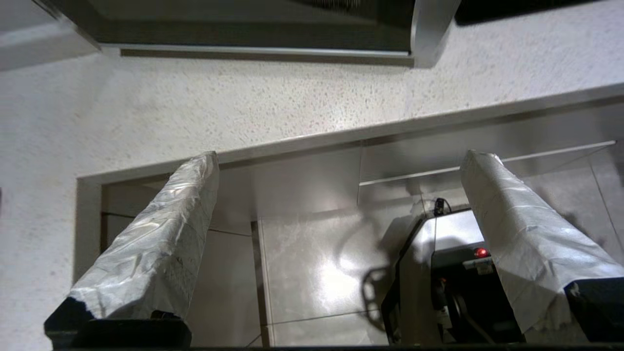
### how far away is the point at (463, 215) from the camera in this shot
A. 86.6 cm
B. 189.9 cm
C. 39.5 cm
A. 86.6 cm

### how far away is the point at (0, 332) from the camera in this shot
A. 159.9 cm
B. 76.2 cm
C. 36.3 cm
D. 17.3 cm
C. 36.3 cm

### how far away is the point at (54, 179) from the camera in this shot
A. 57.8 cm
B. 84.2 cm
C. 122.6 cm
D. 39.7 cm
D. 39.7 cm

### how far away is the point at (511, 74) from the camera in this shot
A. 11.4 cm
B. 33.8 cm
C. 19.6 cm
B. 33.8 cm

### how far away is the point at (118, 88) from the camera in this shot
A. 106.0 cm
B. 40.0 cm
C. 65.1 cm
B. 40.0 cm

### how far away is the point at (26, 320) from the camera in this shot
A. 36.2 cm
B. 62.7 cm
A. 36.2 cm

